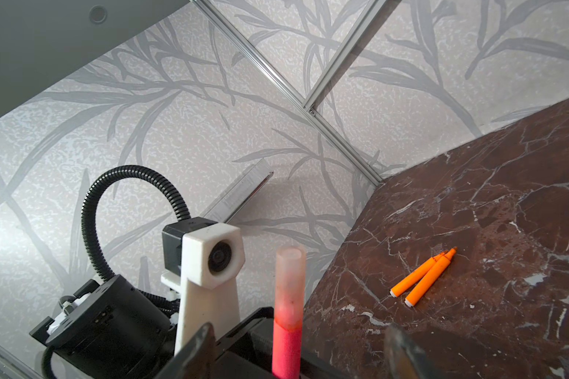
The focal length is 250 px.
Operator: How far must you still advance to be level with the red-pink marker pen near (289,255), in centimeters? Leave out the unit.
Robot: 3.0
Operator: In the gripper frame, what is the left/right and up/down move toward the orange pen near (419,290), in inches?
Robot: right 8.2 / down 9.2
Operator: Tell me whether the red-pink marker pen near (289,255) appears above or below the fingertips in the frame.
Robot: above
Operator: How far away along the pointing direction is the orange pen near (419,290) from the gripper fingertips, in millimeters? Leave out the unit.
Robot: 236
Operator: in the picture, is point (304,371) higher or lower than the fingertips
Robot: lower
